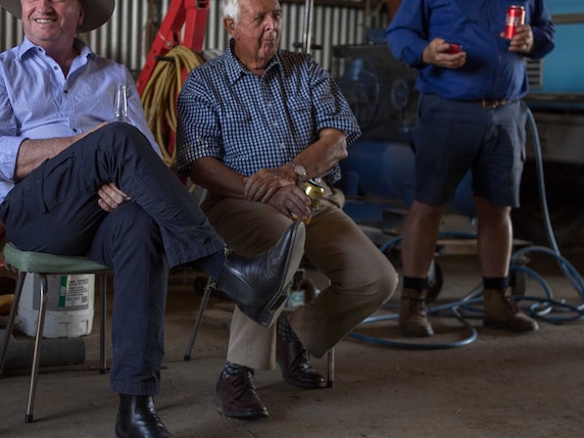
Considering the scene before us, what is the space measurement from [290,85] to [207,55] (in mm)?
1542

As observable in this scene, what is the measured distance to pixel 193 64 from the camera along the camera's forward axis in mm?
4206

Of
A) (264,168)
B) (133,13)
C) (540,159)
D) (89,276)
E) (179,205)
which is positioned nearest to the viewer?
(179,205)

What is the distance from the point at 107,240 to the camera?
253cm

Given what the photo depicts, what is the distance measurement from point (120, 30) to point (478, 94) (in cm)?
429

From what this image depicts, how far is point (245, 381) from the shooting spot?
2829mm

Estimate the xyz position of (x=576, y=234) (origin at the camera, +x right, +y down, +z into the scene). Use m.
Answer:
(1.82, 0.10, 6.33)

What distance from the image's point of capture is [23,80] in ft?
9.16

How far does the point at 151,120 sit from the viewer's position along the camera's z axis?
166 inches

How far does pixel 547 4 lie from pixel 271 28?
8.58 ft

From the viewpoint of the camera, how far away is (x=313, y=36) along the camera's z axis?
319 inches

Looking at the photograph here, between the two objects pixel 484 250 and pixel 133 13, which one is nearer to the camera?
pixel 484 250

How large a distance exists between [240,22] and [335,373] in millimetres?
1215

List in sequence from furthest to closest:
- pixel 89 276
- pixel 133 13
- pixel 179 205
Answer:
pixel 133 13, pixel 89 276, pixel 179 205

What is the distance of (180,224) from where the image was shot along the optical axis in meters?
2.45

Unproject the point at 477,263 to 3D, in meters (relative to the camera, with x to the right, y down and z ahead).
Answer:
(1.12, 0.27, 5.94)

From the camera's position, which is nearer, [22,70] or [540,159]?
[22,70]

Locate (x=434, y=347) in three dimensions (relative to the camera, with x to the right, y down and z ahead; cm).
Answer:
(53, 48, 370)

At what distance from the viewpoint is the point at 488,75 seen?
12.5ft

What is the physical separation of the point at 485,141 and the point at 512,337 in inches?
31.5

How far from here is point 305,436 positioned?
8.75 feet

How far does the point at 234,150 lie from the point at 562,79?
266cm

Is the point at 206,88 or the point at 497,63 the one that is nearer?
the point at 206,88
